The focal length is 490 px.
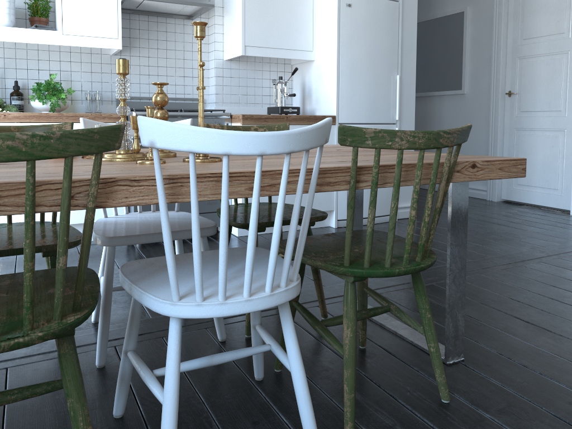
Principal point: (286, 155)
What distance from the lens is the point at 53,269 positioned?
1.29 meters

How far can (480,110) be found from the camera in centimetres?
534

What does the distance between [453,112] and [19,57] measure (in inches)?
174

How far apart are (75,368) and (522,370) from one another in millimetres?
1420

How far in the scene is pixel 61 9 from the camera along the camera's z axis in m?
3.27

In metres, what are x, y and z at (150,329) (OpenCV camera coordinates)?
(-0.54, 0.69, 1.95)

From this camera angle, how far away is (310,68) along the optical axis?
411 centimetres

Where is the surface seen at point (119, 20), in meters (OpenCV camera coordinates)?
(-1.16, -0.94, 3.44)

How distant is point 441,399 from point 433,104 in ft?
15.9

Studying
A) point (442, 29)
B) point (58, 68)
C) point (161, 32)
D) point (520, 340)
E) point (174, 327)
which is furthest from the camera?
point (442, 29)

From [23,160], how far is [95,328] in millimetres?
1356

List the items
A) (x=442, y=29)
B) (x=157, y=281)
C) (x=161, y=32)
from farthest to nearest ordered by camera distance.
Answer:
1. (x=442, y=29)
2. (x=161, y=32)
3. (x=157, y=281)

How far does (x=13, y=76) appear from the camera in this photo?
350 cm

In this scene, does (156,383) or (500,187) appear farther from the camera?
(500,187)

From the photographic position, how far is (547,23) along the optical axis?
4690 millimetres

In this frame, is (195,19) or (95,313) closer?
(95,313)

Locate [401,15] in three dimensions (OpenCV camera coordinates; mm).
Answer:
(968, -1169, 4108)

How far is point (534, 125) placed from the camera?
15.9 ft

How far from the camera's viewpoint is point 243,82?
4157mm

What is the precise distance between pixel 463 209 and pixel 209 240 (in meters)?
2.13

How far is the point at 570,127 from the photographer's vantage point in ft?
14.8

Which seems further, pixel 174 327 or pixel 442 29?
pixel 442 29

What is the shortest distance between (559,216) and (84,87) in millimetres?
4145
